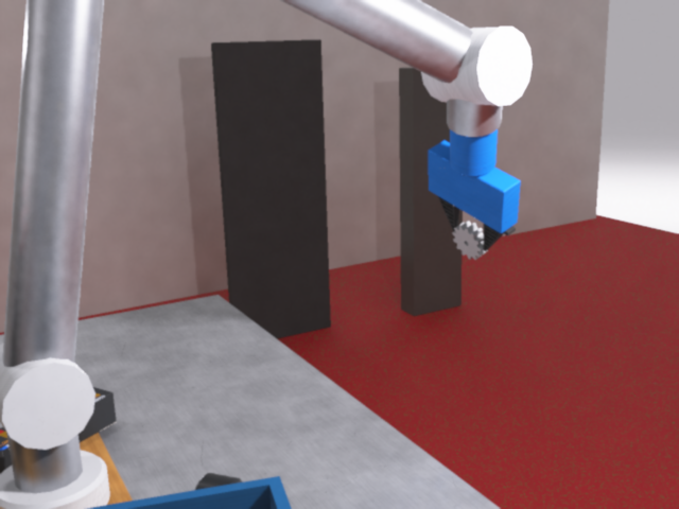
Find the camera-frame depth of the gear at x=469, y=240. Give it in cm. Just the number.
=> 99.2
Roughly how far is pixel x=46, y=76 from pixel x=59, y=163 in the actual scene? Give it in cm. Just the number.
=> 7.2
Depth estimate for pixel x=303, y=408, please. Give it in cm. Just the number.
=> 93.9
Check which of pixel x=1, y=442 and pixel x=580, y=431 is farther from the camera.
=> pixel x=580, y=431
